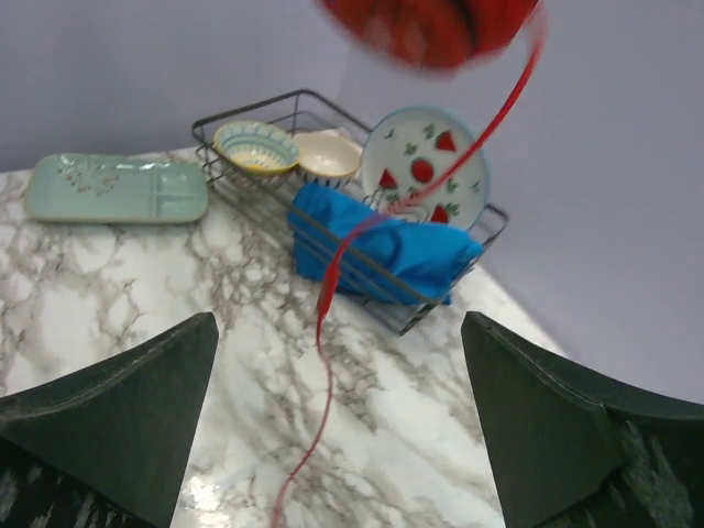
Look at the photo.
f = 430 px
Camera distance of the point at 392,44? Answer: 19.1 cm
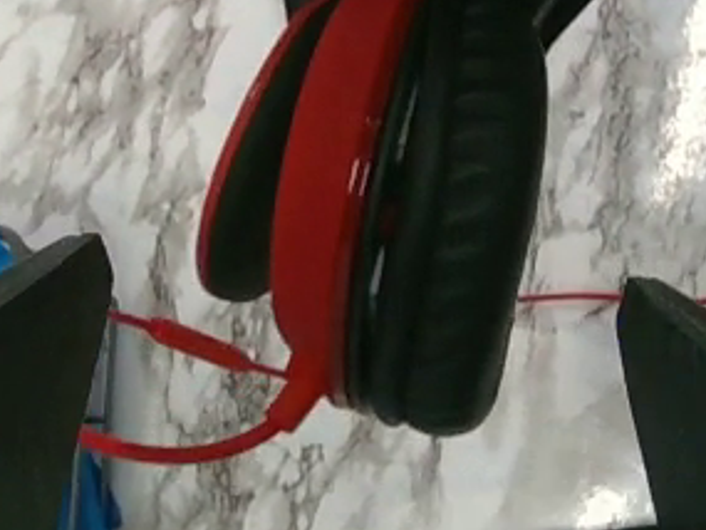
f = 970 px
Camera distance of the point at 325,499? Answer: 46.3 cm
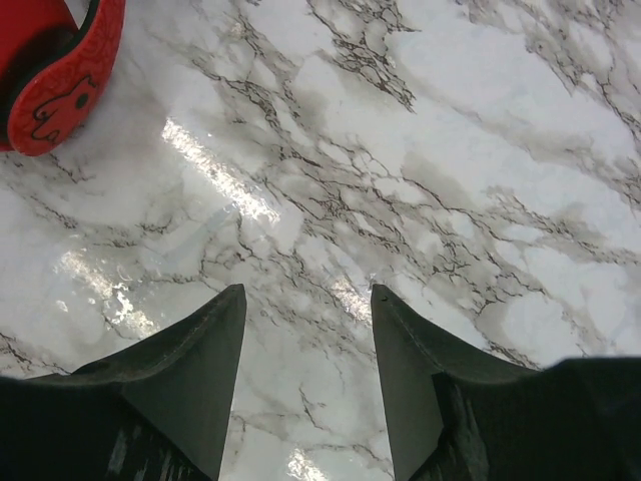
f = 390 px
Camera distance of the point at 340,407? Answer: 24.2 cm
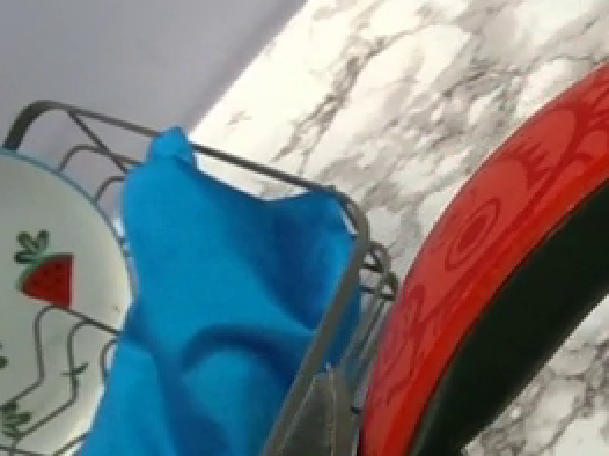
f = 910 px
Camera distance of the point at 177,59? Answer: 60.3 cm
